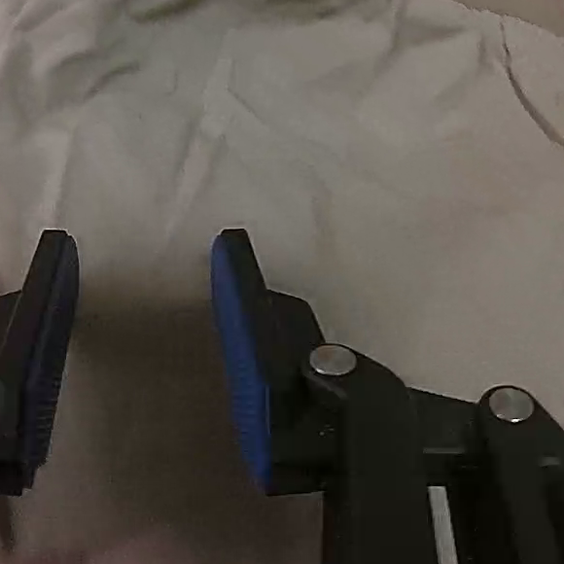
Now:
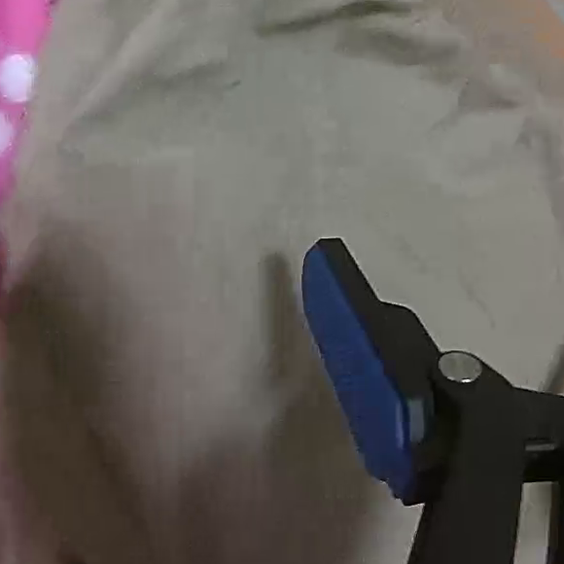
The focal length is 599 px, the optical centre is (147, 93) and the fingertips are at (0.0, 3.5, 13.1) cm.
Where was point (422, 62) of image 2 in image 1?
[333, 12]
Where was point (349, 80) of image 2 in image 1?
[246, 45]
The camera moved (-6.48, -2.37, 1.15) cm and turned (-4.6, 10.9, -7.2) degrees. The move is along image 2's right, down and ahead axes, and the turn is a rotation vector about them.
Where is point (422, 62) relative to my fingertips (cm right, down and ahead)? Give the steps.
In image 1: (333, 12)
Lens distortion: too large to triangulate
Depth ≈ 18.6 cm
Right of the camera ≈ 9.2 cm
Down from the camera ≈ -1.0 cm
From the fingertips = (right, down, depth) - fingertips = (9.2, -1.0, 18.6) - (0.0, 3.5, 13.1) = (9.2, -4.5, 5.5) cm
Between the fingers? no
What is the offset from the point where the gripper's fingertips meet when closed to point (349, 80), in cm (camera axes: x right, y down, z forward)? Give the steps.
In image 1: (246, 45)
Lens distortion: small
With the camera's turn undone = (246, 45) rotated by (4.6, -10.9, 7.2) degrees = (140, 3)
Parallax in x = 140 - 349 = -209 px
Pixels from centre = 140 - 147 = -7 px
Depth = (focal length * move right - pixels from centre * move ahead) / parallax = (599 * (-6.48) - (-7) * 1.15) / (-209) = (-3881.52 - (-8.05)) / (-209) = -3873.47 / (-209) = 18.5 cm
Right of the camera ≈ 6.5 cm
Down from the camera ≈ -0.4 cm
From the fingertips = (right, down, depth) - fingertips = (6.5, -0.4, 18.5) - (0.0, 3.5, 13.1) = (6.5, -3.9, 5.4) cm
Between the fingers? no
